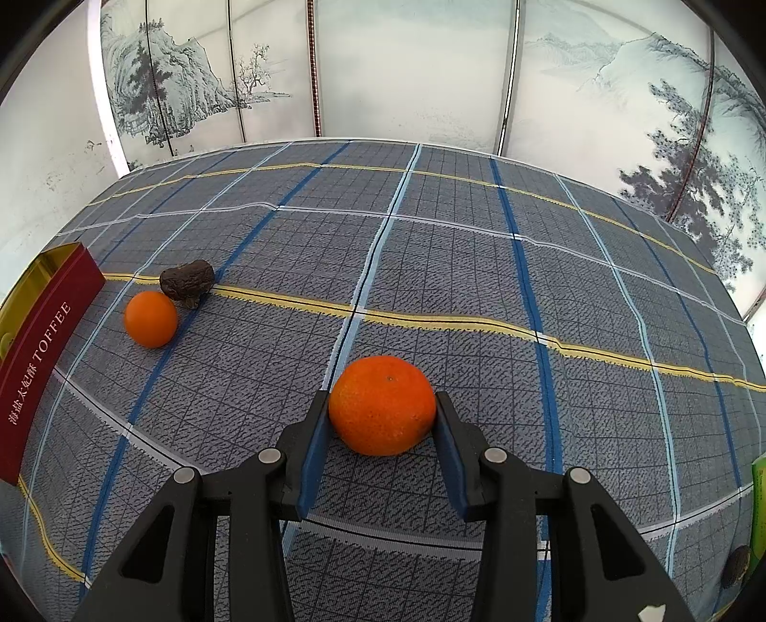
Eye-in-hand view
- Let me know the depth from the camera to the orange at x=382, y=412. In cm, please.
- 9.5 centimeters.
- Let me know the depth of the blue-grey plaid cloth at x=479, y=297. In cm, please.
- 16.9 centimeters.
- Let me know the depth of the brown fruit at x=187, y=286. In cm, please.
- 14.8 centimeters.
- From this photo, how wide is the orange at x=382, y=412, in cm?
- 3.8 centimeters.
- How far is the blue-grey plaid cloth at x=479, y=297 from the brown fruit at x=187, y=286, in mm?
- 177 millimeters.
